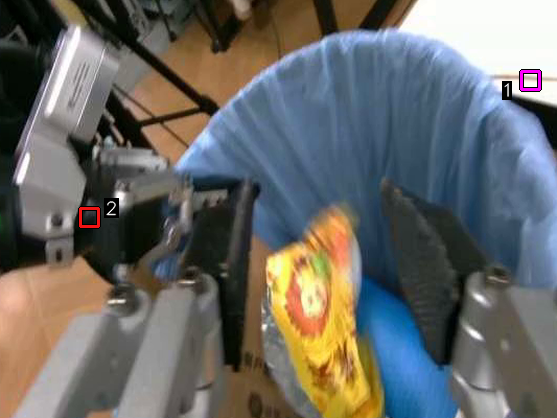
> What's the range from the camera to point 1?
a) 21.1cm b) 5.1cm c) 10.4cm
a) 21.1cm
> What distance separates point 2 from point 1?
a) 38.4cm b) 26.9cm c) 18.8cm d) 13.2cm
b) 26.9cm
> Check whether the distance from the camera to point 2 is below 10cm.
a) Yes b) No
b) No
